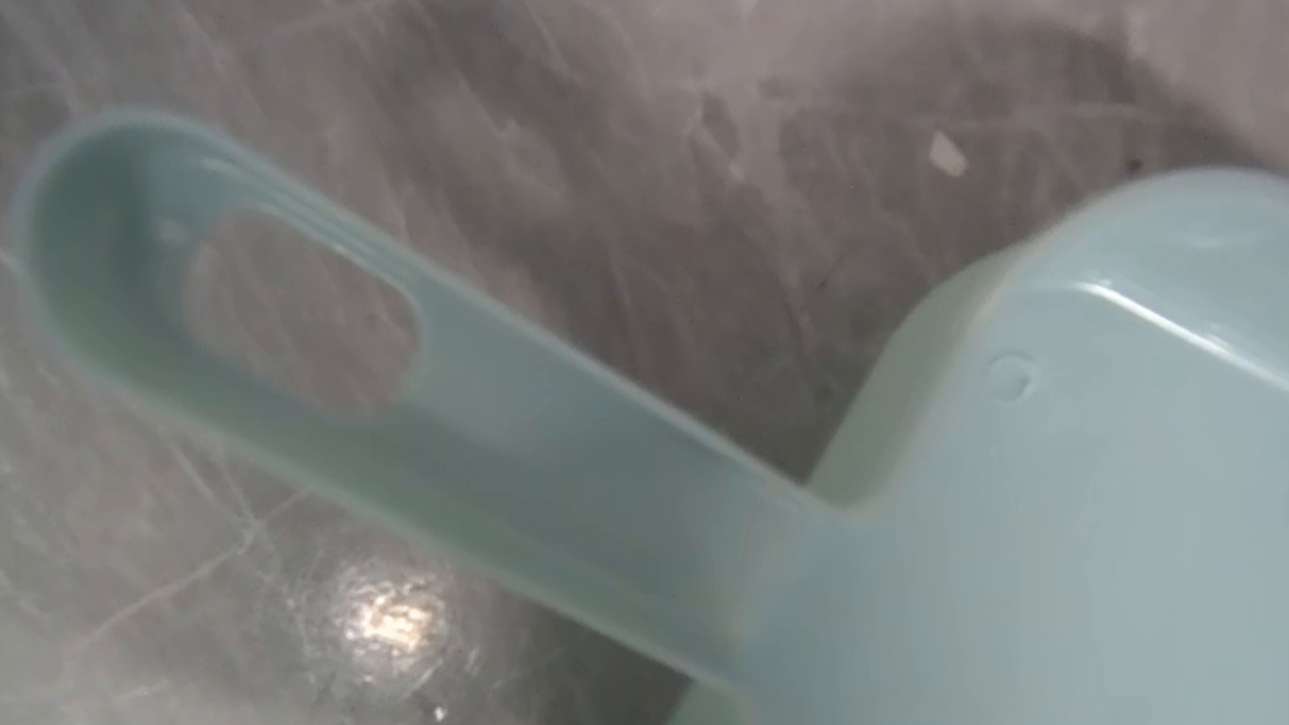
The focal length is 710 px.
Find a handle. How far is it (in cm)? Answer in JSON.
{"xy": [525, 460], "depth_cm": 10.1}
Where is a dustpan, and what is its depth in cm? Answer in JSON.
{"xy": [1205, 536], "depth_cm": 9.9}
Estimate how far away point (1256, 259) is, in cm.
9.2
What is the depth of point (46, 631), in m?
0.11
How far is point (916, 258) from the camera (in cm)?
9.6
